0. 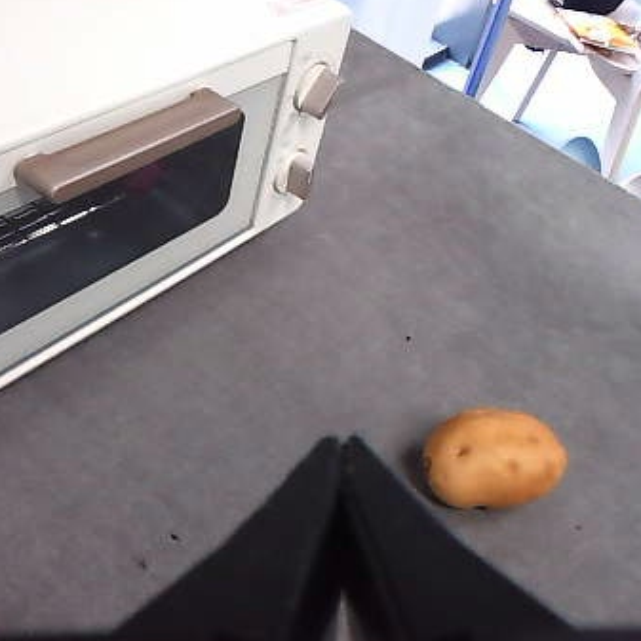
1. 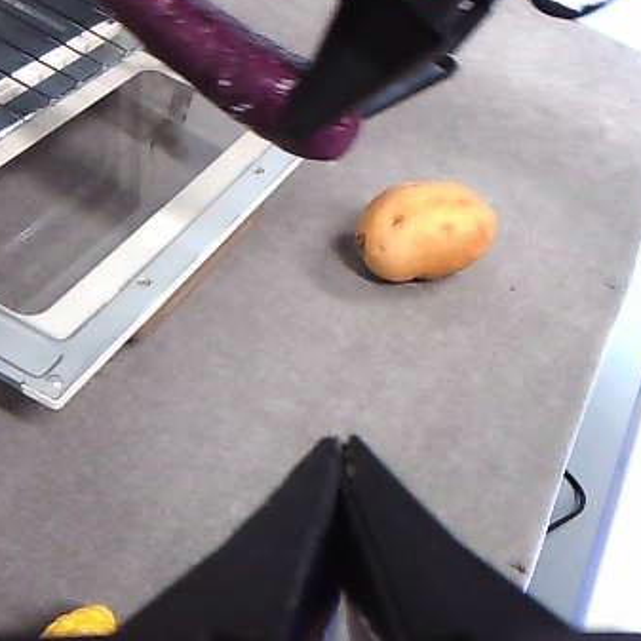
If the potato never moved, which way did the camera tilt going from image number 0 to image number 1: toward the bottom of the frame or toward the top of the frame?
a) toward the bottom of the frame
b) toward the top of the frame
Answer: a
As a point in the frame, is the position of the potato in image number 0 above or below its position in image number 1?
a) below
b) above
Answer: a
